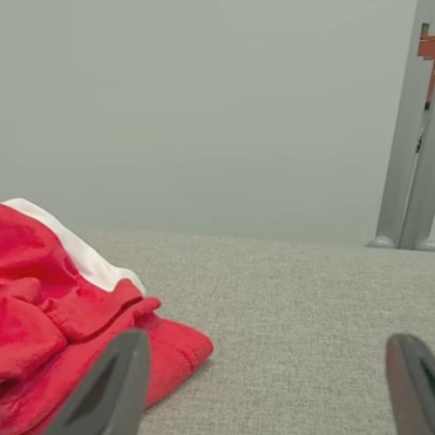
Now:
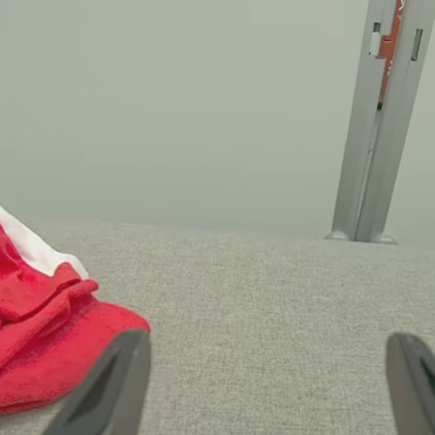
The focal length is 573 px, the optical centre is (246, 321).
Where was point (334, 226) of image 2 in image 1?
[379, 232]
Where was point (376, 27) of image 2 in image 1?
[425, 27]
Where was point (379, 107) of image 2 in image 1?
[426, 107]
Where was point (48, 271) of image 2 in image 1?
[108, 287]
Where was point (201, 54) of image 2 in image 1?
[244, 59]
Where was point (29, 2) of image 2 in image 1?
[74, 11]
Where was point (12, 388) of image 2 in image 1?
hidden
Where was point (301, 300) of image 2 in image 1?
[363, 315]
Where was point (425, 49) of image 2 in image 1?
out of view
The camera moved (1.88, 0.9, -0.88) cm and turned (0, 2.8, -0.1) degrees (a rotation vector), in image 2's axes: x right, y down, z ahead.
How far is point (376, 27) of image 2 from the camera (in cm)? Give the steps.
Same point in image 1: (425, 27)
Lens distortion: small
Corrected for the turn = (425, 27) rotated by (0, -2.8, 0.1) degrees = (395, 31)
Parallax in x = 395 - 376 = 19 px
Pixels from centre = 395 - 246 = 149 px
Depth = (focal length · move right - pixels from centre · move ahead) / parallax = (573 · 1.88 - 149 · (-0.88)) / 19 = (1077.24 - (-131.12)) / 19 = 1208.36 / 19 = 63.6 cm
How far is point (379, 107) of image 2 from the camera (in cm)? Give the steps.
Same point in image 1: (426, 107)
Lens distortion: small
Corrected for the turn = (426, 107) rotated by (0, -2.8, 0.1) degrees = (396, 110)
Parallax in x = 396 - 379 = 17 px
Pixels from centre = 396 - 246 = 150 px
Depth = (focal length · move right - pixels from centre · move ahead) / parallax = (573 · 1.88 - 150 · (-0.88)) / 17 = (1077.24 - (-132)) / 17 = 1209.24 / 17 = 71.1 cm
